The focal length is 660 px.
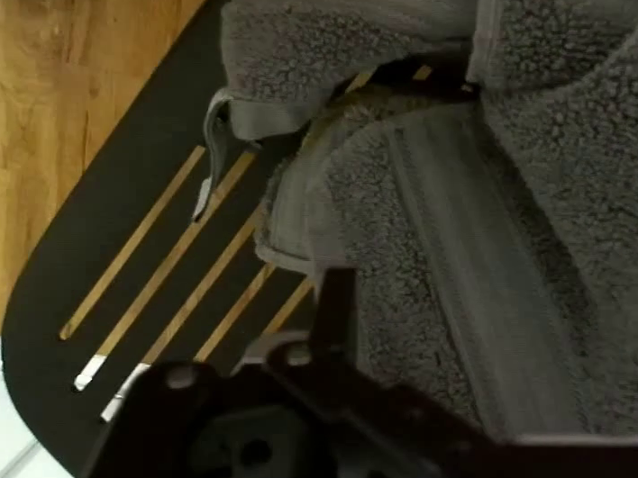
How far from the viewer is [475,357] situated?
9.17 inches

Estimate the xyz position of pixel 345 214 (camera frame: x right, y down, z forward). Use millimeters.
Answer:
(11, -10, 268)

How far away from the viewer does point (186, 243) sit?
0.42 m

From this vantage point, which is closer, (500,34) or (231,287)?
(500,34)

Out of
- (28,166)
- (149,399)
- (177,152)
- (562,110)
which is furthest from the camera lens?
(28,166)

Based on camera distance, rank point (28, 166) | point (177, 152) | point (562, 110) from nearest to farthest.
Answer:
point (562, 110), point (177, 152), point (28, 166)

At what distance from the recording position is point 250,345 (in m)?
0.43

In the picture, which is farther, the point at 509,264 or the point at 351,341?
the point at 509,264

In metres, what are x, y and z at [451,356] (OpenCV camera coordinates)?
(0.048, 0.043, 0.238)

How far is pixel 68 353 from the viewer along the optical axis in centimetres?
44.9

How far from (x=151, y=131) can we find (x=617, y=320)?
30.0 cm

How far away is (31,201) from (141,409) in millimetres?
935

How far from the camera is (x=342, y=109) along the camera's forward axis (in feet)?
0.89

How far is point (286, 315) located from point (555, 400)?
0.23 metres

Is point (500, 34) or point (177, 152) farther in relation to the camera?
point (177, 152)

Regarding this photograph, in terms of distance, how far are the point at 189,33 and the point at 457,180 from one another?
0.725ft

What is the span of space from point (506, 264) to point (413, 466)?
159mm

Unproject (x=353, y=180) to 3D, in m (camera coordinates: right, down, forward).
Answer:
(0.014, -0.023, 0.262)

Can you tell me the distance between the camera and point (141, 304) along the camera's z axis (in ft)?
1.43

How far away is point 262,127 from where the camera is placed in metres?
0.28

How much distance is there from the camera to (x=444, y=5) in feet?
0.74

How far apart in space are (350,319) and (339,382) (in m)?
0.03

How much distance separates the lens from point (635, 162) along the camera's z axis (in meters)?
0.17
